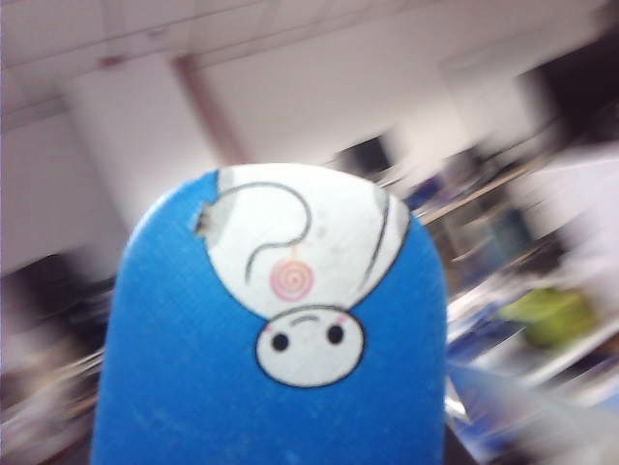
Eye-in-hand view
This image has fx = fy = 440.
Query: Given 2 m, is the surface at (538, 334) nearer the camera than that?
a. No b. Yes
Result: b. Yes
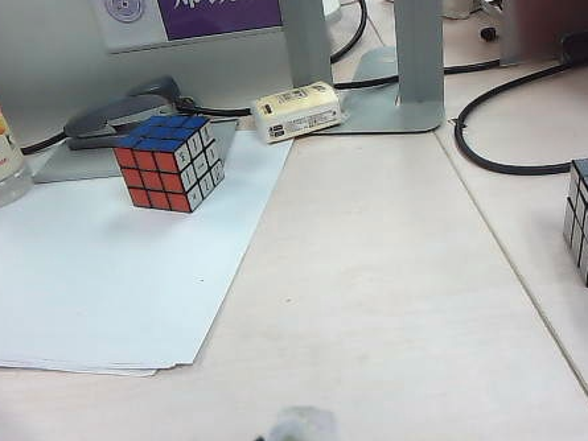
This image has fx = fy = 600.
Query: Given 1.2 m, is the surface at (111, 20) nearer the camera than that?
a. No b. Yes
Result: b. Yes
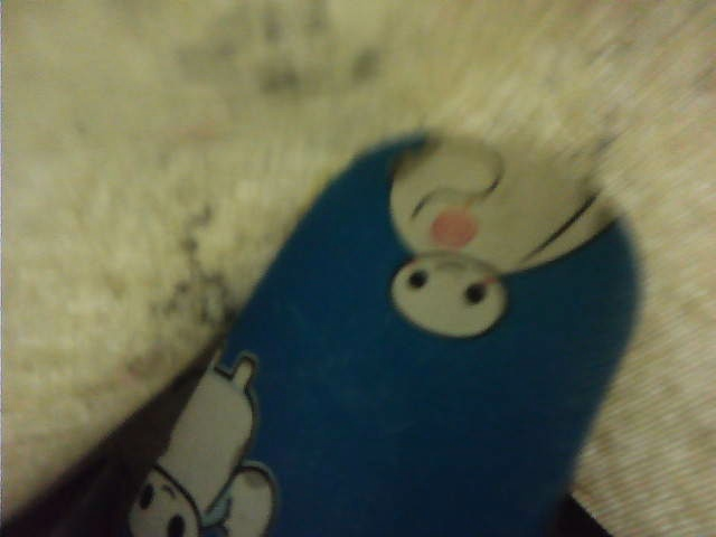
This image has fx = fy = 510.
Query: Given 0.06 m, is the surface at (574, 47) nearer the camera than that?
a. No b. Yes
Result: a. No
